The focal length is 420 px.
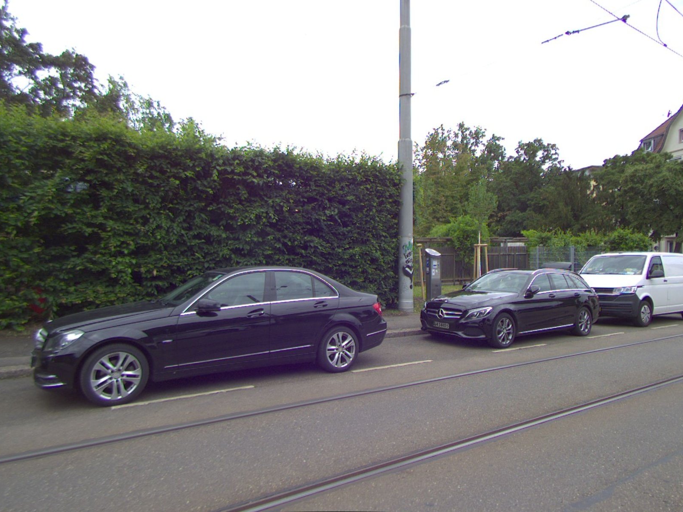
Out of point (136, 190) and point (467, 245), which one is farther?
point (467, 245)

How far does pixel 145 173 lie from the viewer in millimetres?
9773

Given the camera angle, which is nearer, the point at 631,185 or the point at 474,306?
the point at 474,306

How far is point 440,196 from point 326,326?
26.3 meters

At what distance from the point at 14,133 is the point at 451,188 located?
93.9ft

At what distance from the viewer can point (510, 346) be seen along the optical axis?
7.64 meters

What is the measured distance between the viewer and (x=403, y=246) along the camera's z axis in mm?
11454

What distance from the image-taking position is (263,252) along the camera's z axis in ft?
31.1

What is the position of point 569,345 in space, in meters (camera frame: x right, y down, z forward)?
(4.05, 1.53, 7.48)

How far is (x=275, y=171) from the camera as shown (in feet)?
31.4

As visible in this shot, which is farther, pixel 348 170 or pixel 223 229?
pixel 348 170

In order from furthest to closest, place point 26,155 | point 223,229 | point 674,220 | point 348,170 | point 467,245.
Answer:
point 674,220 > point 467,245 > point 348,170 > point 223,229 > point 26,155

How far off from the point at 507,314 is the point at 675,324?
18.1 ft

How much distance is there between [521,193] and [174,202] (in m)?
47.8

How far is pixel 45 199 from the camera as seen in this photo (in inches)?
287

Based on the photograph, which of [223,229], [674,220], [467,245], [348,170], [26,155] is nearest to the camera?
[26,155]

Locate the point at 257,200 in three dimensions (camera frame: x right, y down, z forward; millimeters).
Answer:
(-1853, -1172, 9293)

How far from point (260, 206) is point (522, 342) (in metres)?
6.05

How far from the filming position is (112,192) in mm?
7798

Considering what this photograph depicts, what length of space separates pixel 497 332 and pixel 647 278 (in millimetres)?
6278

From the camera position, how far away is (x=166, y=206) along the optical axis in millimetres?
9019

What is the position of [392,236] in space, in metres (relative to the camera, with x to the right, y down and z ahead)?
(1.51, -0.56, 12.38)

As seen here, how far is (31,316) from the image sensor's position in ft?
25.7
